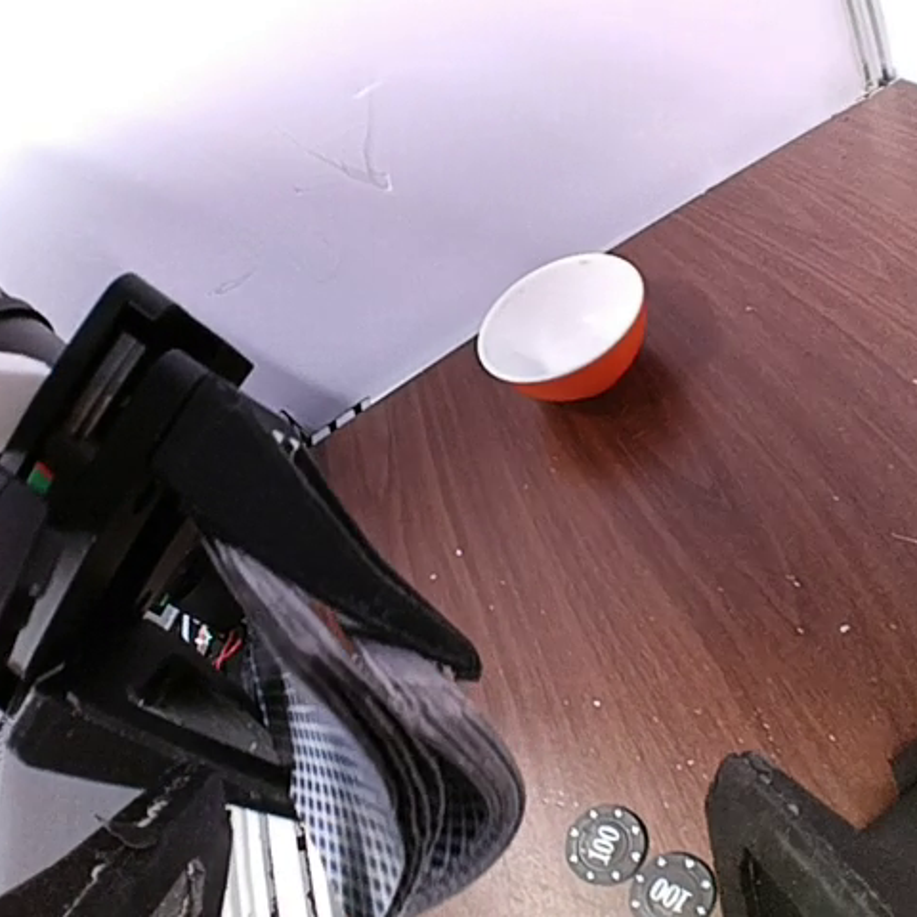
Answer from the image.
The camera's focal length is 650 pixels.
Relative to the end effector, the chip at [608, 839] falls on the right.
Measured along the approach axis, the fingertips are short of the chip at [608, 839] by 10.2 cm.
